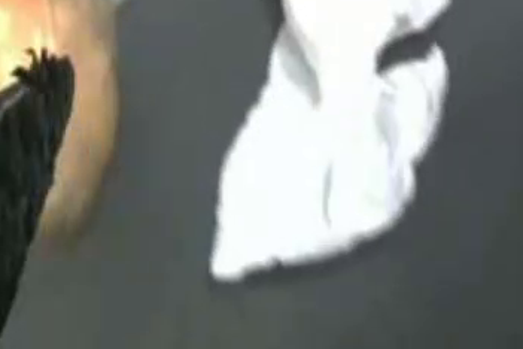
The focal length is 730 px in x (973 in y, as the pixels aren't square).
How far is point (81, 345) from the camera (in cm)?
20.5
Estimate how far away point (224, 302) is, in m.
0.215
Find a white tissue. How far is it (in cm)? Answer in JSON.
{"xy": [318, 173], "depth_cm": 23.4}
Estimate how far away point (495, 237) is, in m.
0.229
